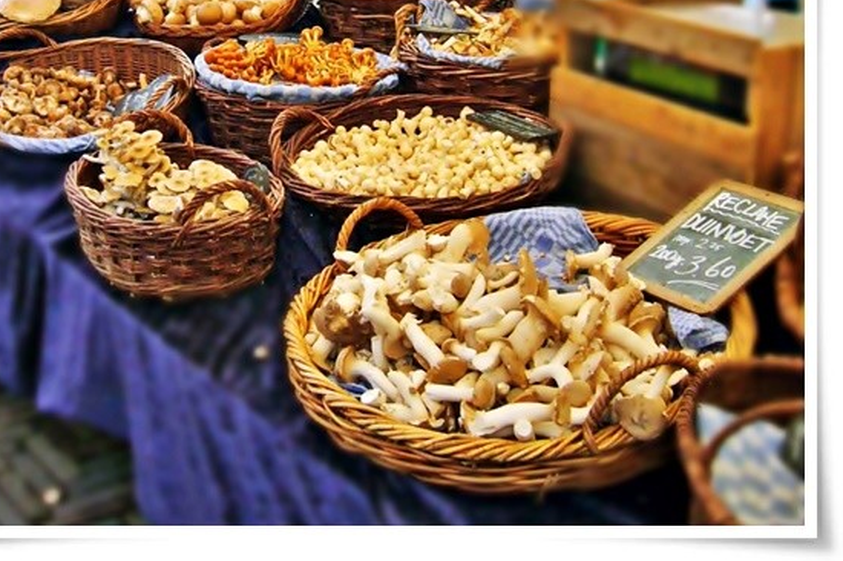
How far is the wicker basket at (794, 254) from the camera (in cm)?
155.0
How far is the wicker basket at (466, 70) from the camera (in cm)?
182.0
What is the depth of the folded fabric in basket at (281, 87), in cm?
180.0
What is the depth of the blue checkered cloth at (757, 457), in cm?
136.9
